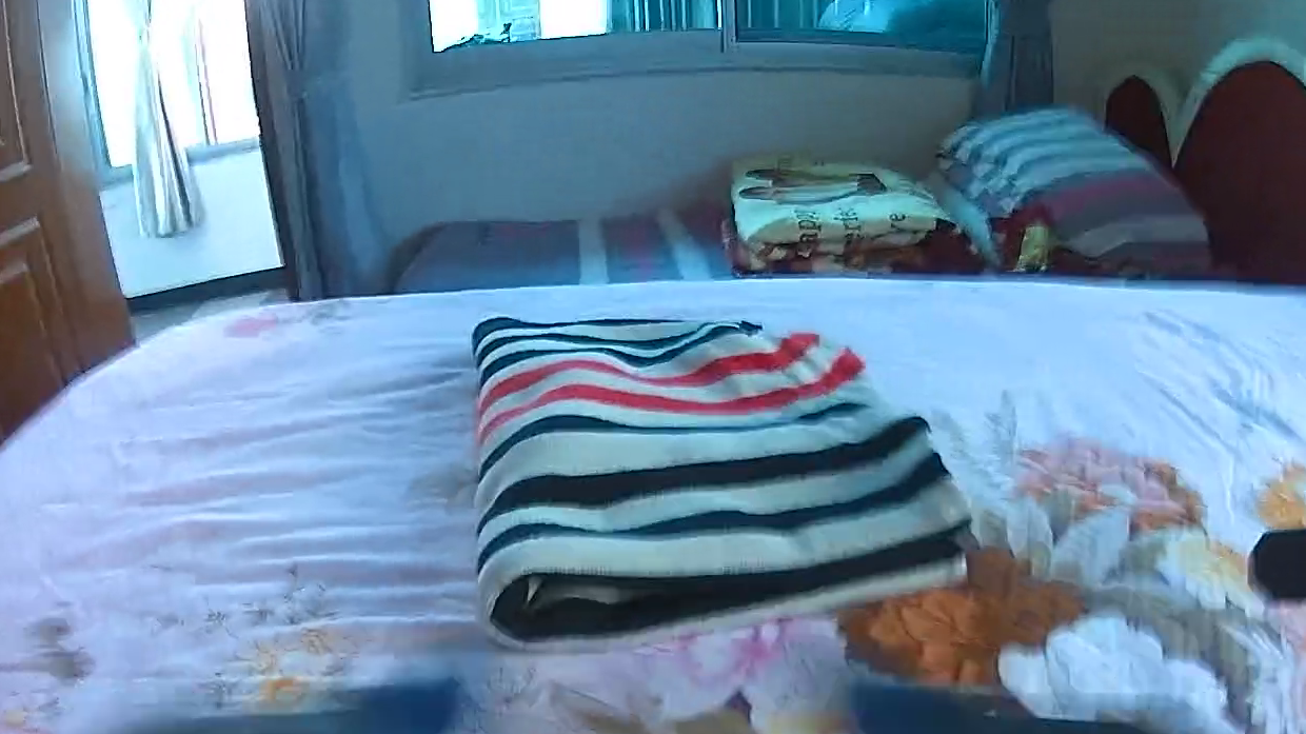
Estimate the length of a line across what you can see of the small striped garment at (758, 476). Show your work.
Physical size ≈ 21.8 cm
Edge pixels: (478, 482), (947, 473)
Size in the image = √((947 - 478)² + (482 - 473)²) = 469 px
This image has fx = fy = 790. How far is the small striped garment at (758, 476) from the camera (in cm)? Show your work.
Distance from the camera = focal length · physical size / size in the image = 790 · 21.8 / 469 = 36.7 cm
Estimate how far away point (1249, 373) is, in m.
0.529
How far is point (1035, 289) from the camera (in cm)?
68.0
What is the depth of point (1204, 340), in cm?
58.5
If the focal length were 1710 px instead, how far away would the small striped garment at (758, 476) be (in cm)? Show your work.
Distance from the camera = focal length · physical size / size in the image = 1710 · 21.8 / 469 = 79.5 cm
